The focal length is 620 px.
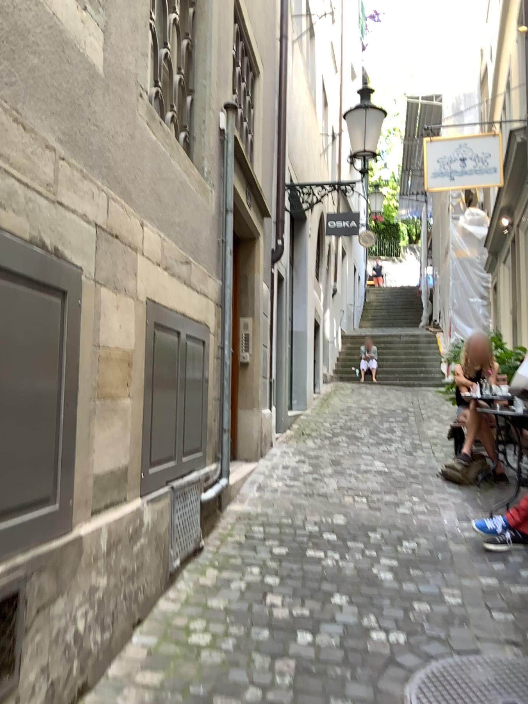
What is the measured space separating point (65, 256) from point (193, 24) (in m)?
2.63

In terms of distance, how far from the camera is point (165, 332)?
306 centimetres

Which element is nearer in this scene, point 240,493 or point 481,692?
point 481,692

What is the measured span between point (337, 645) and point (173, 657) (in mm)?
665

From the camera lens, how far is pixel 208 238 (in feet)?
12.8

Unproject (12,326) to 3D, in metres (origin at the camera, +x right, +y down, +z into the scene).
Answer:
(-0.68, -0.07, 1.68)

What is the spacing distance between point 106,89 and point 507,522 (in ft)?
10.2

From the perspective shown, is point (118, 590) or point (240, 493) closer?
point (118, 590)

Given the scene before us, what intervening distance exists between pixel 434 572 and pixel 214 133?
121 inches

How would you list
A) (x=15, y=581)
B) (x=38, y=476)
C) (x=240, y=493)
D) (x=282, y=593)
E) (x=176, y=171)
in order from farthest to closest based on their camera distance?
(x=240, y=493) → (x=176, y=171) → (x=282, y=593) → (x=38, y=476) → (x=15, y=581)

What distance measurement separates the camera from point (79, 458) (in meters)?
2.10

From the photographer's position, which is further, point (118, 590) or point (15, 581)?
point (118, 590)

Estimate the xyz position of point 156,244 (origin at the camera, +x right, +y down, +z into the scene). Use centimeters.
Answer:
(-50, -50, 290)

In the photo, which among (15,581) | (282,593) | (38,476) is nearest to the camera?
(15,581)

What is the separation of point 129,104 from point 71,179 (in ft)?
2.33

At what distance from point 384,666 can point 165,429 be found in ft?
4.68

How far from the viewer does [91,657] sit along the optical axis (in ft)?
7.01

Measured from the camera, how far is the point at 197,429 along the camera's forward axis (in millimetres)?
3639

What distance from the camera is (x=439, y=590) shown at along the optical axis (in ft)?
10.1

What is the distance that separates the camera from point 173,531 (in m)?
3.08

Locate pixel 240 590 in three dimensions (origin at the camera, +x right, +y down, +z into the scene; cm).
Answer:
(-11, 114, 298)

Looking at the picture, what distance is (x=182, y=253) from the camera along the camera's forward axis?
332 cm

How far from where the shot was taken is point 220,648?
243cm
